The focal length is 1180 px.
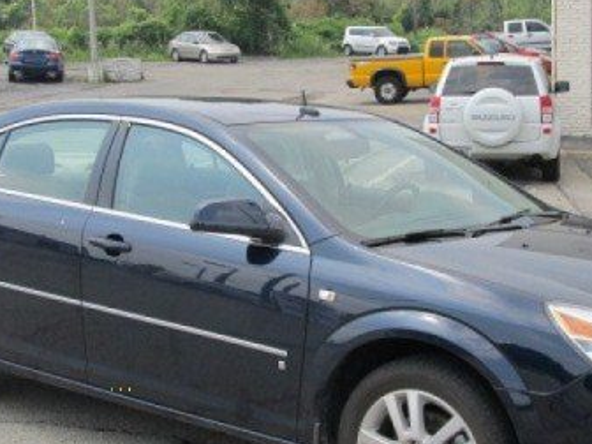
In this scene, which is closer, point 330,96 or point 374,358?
point 374,358

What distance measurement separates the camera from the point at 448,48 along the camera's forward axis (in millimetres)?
31516

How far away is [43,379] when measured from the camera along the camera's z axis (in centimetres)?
534

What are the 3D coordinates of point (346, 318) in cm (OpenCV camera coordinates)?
(18, 34, 420)

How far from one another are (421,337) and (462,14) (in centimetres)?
7396

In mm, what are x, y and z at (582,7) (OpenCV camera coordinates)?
(5037, -3766, 20510)

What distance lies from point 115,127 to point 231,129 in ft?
2.06

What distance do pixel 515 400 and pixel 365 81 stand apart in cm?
2786

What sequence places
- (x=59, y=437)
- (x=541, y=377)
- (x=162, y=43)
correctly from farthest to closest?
(x=162, y=43)
(x=59, y=437)
(x=541, y=377)

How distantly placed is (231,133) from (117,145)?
61 centimetres

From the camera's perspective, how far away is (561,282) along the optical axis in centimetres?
405

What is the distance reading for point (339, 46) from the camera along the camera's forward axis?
6792 cm

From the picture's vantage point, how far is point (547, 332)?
12.5 feet

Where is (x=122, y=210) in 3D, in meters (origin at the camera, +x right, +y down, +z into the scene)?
(-0.74, -0.05, 5.05)

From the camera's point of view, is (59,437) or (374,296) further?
(59,437)

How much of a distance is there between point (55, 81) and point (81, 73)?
4.91 metres

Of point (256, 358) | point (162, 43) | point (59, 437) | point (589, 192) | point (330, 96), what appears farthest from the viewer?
point (162, 43)

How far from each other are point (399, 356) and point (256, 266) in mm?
676

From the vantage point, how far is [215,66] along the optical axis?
173 feet

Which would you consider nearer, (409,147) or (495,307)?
(495,307)

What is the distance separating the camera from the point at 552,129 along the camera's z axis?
14922 mm

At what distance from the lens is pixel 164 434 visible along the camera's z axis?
5.40 m

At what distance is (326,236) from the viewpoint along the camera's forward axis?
441 cm
